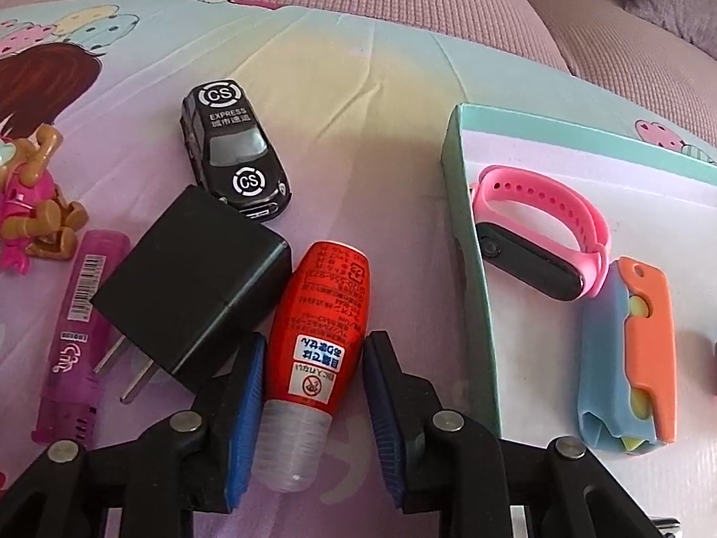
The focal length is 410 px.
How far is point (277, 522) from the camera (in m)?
0.094
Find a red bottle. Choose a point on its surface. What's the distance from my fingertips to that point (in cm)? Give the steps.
Where the fingertips would meet: pixel (312, 350), depth: about 12.9 cm
Red bottle: pixel (321, 315), depth: about 11.4 cm
Forward = object depth - fingertip depth = 11.4 - 12.9 = -1.5 cm
Right of the fingertips: about 0.3 cm
Down from the fingertips: about -1.5 cm
Distance = sqrt(forward^2 + right^2 + down^2) = sqrt((-1.5)^2 + 0.3^2 + (-1.5)^2) = 2.1 cm
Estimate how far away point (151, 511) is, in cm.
5.3
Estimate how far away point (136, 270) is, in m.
0.113
